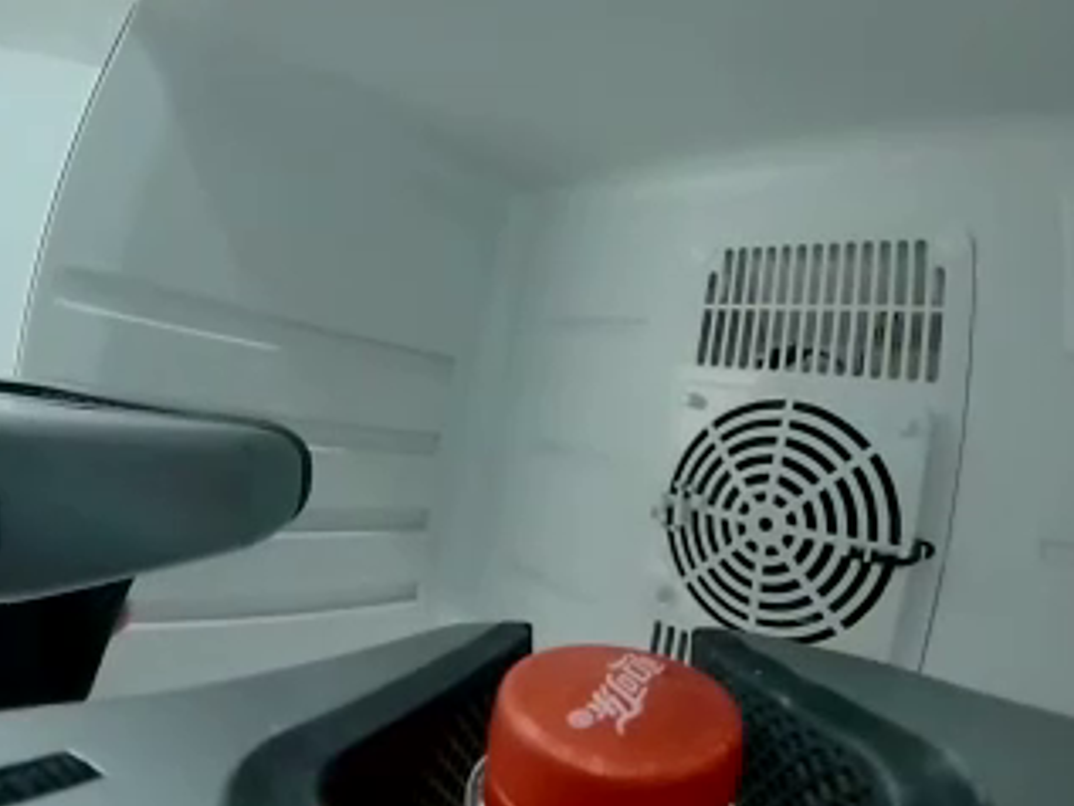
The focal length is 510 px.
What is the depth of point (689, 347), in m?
0.199
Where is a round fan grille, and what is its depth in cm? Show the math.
Location: (794, 516)
Opposite edges: (696, 435), (873, 612)
Apparent size = √((873 - 696)² + (612 - 435)²) = 250 px
Real size ≈ 8.3 cm
Depth = focal length × real size / apparent size = 510 × 8.3 / 250 = 16.9 cm
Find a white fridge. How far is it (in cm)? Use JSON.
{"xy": [374, 42], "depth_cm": 14.9}
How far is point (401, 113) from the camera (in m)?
0.193
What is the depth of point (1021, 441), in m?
0.125
